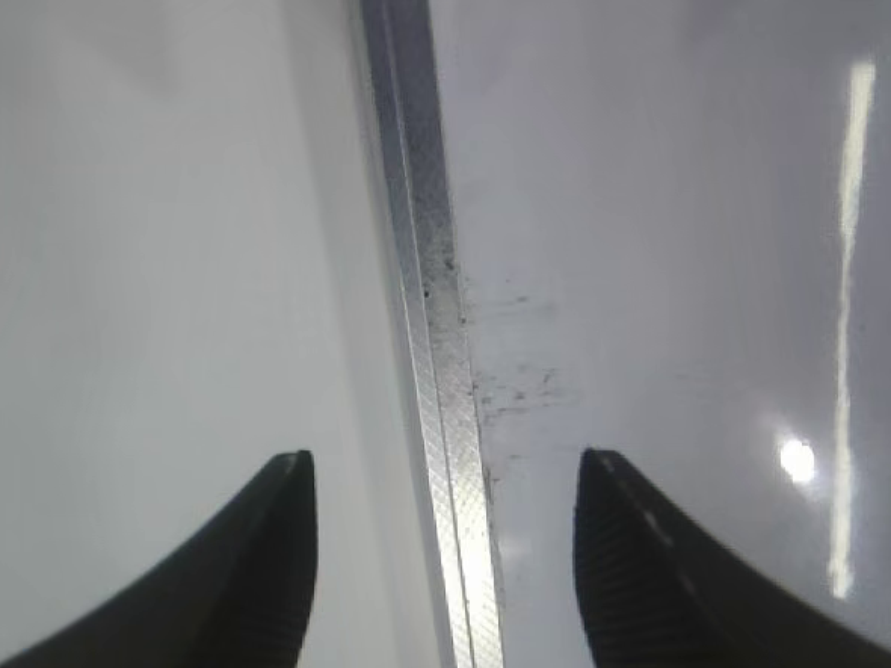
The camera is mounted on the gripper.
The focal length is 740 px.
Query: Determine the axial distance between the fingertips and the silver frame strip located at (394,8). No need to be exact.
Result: Around 9cm
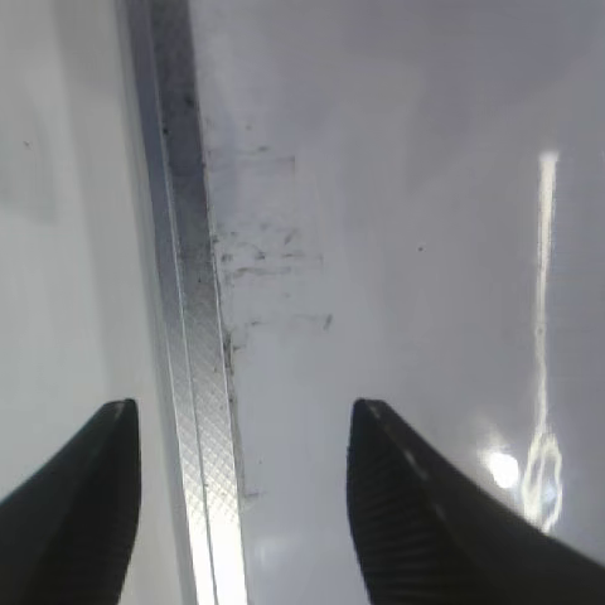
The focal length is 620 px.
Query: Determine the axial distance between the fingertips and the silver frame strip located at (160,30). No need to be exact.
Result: Around 7cm
